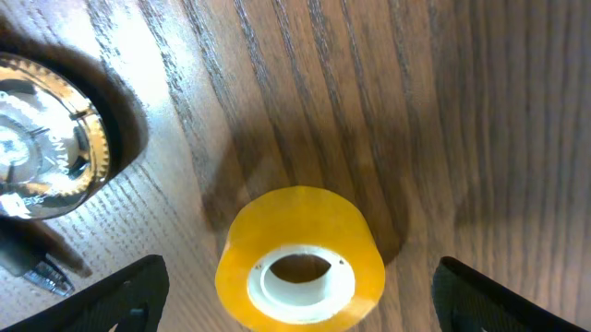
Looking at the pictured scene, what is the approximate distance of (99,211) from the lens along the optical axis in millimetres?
106

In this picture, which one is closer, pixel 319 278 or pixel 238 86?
pixel 238 86

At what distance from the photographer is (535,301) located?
5.12 inches

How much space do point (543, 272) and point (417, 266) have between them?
5.4 centimetres

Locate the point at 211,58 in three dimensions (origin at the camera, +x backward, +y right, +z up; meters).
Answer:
(-0.084, -0.024, 0.030)

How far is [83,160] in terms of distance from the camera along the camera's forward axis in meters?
0.087

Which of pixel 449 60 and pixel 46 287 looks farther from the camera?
pixel 46 287

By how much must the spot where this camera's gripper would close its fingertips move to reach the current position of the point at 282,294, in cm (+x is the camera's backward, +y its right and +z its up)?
(-1.3, -0.5, -1.3)

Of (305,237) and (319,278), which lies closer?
(305,237)

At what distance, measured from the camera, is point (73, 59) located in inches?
3.29

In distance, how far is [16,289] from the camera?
4.76 inches

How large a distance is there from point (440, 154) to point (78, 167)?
11.2 centimetres

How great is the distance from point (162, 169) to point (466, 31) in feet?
0.330

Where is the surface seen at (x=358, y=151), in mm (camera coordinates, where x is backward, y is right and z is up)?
(-98, 20, 5)

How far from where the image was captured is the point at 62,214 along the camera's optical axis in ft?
0.295

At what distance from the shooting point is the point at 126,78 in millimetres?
86

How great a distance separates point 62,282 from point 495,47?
168 mm

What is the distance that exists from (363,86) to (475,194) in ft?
0.189

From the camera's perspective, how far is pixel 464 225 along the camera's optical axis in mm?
112

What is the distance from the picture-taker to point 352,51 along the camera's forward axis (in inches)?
3.33

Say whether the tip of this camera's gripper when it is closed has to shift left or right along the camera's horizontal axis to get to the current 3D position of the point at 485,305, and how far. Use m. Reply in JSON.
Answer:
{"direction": "right", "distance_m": 0.045}

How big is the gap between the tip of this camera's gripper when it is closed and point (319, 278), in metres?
0.028

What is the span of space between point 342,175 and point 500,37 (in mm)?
61

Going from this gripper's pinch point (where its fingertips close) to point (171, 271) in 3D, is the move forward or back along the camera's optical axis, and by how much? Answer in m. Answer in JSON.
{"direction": "forward", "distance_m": 0.023}

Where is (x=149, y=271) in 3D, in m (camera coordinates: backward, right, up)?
(-0.087, -0.043, -0.031)
